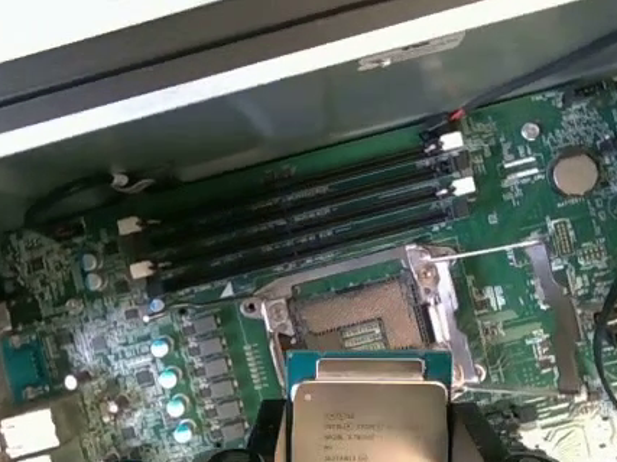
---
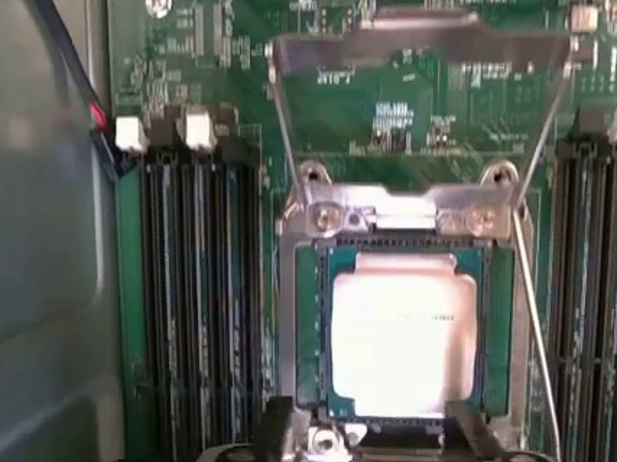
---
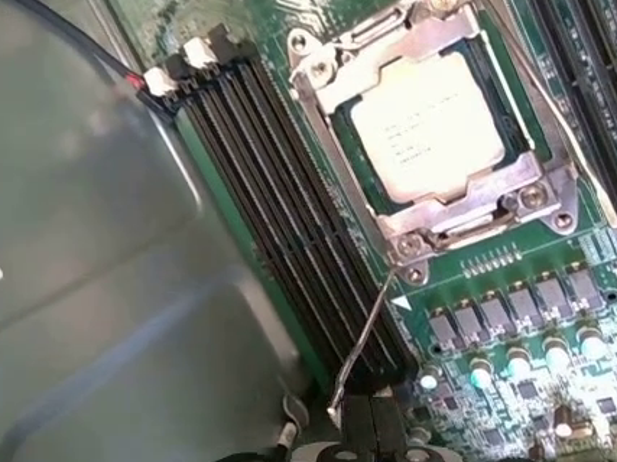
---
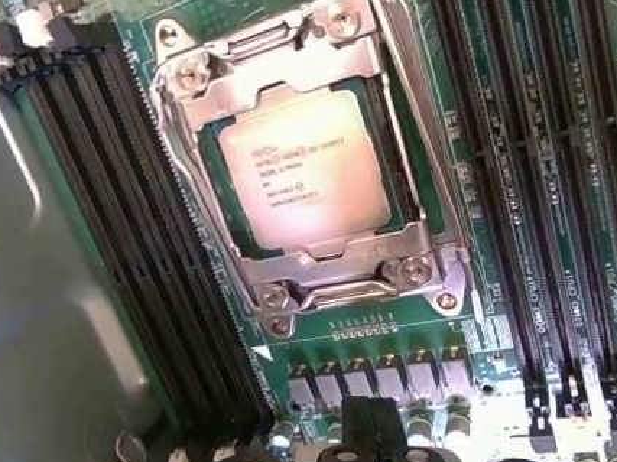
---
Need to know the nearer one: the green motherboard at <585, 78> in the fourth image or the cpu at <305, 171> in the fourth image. The green motherboard
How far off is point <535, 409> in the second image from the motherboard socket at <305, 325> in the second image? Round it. Approx. 8cm
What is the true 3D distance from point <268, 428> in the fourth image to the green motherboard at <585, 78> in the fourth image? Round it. Approx. 15cm
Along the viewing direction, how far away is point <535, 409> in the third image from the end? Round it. Approx. 17cm
